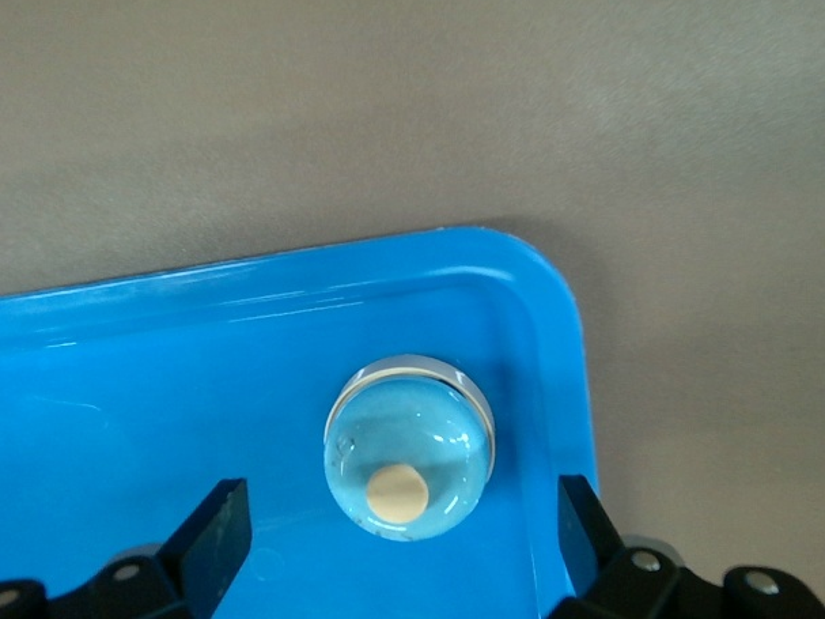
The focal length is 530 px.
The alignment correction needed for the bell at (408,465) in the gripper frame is 1 mm to the right and 5 mm up.
